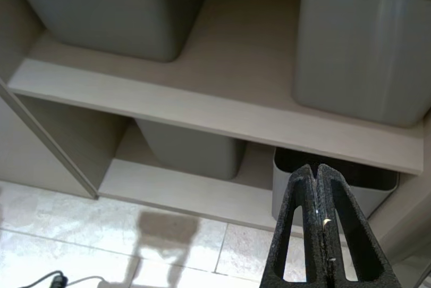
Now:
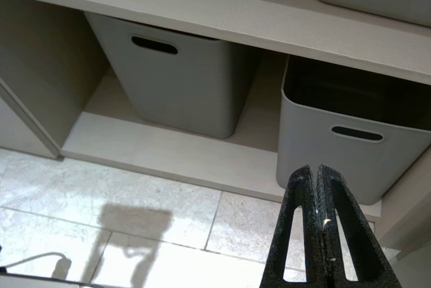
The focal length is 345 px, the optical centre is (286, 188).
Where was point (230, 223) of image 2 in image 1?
[235, 249]
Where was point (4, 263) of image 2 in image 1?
hidden
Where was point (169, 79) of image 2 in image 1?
[186, 141]
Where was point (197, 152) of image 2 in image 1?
[208, 191]
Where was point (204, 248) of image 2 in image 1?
[214, 271]
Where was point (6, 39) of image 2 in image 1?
[64, 119]
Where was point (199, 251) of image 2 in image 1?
[210, 273]
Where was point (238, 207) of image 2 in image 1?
[241, 236]
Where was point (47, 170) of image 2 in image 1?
[86, 207]
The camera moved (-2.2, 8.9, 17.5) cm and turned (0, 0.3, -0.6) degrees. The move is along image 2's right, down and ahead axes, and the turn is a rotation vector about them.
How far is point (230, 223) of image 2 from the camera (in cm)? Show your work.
In image 1: (235, 249)
Lens distortion: small
Without the rotation = (235, 249) rotated by (0, -0.3, 0.6) degrees = (233, 249)
Parallax in y = 249 - 223 = 26 px
Pixels from centre = 249 - 188 = 61 px
Depth = (focal length * move down - pixels from centre * move ahead) / parallax = (345 * 8.9 - 61 * 17.5) / 26 = (3070.5 - 1067.5) / 26 = 2003 / 26 = 77.0 cm
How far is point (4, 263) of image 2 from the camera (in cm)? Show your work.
In image 1: hidden, so can't triangulate
Depth: about 67.7 cm
